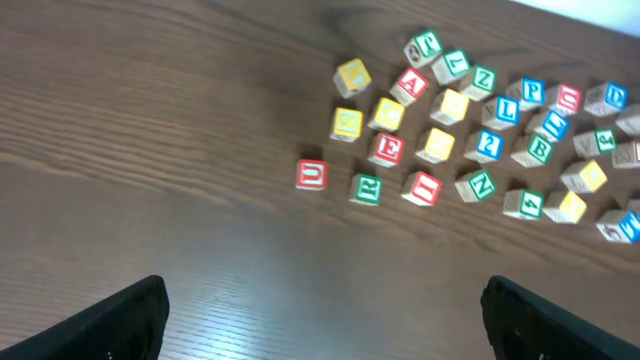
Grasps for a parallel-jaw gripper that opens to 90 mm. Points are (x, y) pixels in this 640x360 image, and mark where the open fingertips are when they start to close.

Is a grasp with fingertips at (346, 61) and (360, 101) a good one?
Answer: Yes

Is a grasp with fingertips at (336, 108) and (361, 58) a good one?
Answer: Yes

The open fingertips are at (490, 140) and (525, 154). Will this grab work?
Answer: No

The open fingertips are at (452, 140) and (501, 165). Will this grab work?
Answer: Yes

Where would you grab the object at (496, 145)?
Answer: [[452, 141], [504, 153]]

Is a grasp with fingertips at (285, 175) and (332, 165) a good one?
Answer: Yes

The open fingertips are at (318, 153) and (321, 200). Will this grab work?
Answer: Yes

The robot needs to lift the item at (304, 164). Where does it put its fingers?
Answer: [[286, 175], [332, 177]]

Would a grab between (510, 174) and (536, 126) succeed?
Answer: No

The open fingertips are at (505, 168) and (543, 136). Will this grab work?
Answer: No

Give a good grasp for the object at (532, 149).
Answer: [[513, 126], [536, 178]]

